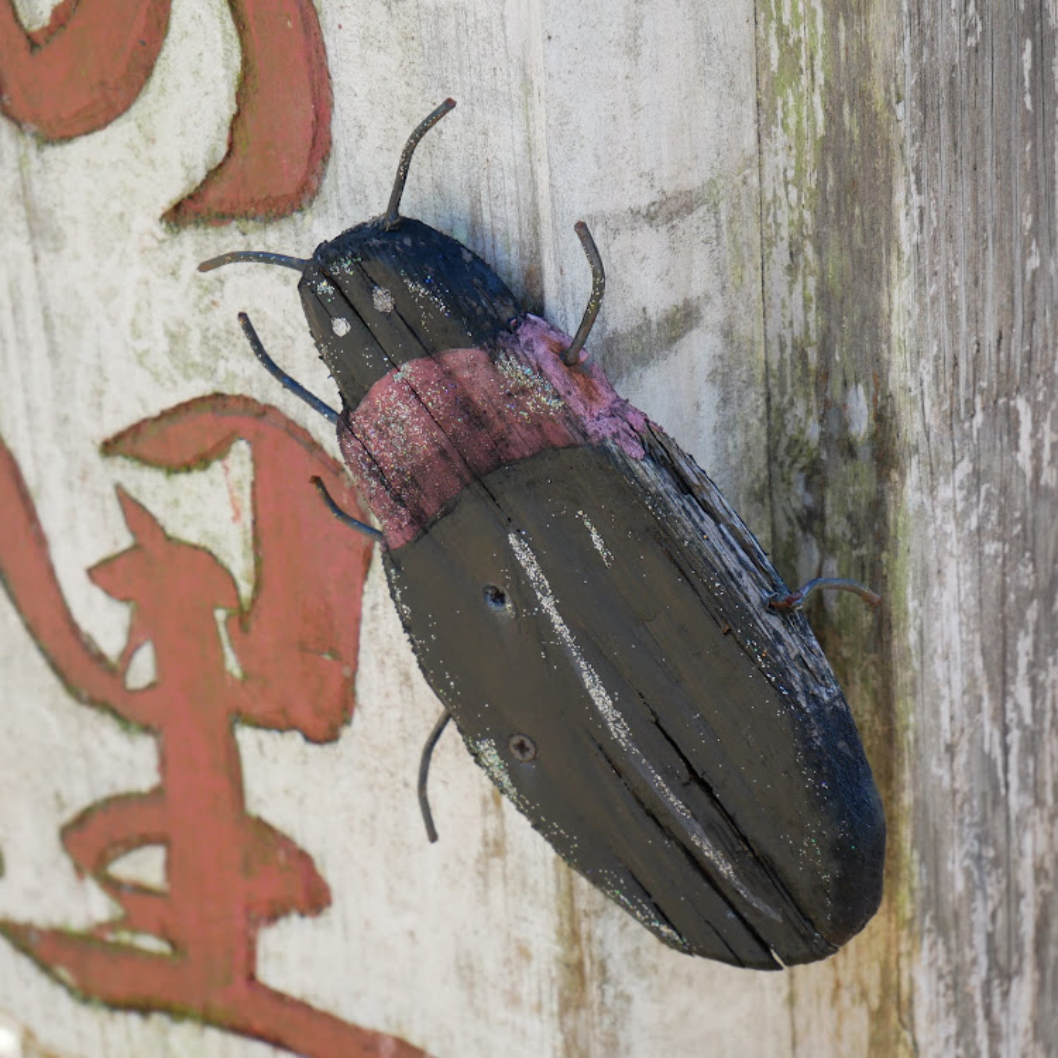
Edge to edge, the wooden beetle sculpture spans 100 mm.
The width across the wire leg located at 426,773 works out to 3 mm.
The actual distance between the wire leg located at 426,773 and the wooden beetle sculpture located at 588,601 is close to 96 mm.
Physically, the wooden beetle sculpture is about 225 mm in length.
